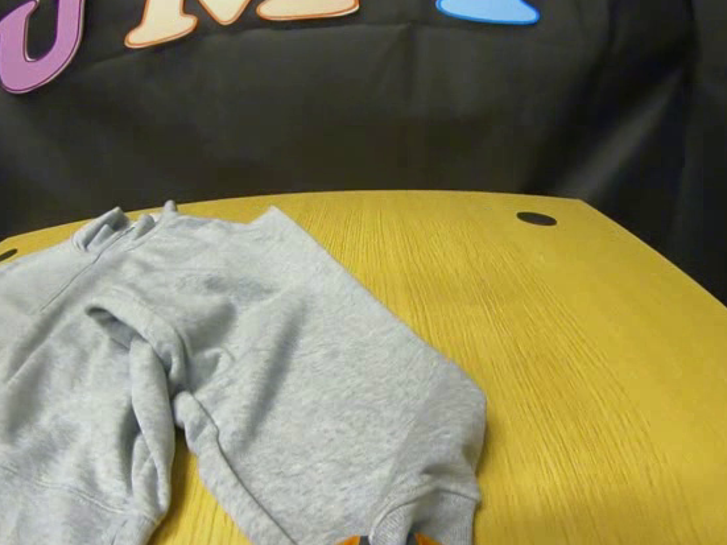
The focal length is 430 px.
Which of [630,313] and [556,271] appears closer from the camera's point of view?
[630,313]

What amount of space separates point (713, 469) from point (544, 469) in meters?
0.11

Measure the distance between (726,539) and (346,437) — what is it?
0.712 feet

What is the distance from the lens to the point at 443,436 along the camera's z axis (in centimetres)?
17.7

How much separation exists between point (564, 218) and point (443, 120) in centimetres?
25.3

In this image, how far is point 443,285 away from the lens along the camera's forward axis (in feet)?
1.18

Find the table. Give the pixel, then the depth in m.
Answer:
(664, 400), 0.213 m

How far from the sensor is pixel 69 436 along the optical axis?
0.19 m

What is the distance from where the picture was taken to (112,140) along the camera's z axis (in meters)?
0.64

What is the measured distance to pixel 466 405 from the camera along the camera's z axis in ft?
0.65

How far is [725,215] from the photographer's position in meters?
0.53

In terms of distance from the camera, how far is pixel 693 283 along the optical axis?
378 millimetres

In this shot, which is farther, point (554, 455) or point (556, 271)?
point (556, 271)

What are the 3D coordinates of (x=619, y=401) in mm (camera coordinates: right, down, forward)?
(159, 83, 217)

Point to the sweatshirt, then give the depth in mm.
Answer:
(44, 400), 222 mm

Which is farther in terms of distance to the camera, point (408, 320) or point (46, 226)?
point (46, 226)

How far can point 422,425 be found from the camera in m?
0.19

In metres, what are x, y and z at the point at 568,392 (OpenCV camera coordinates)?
(0.125, 0.078, 0.228)

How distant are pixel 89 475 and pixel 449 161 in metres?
0.66
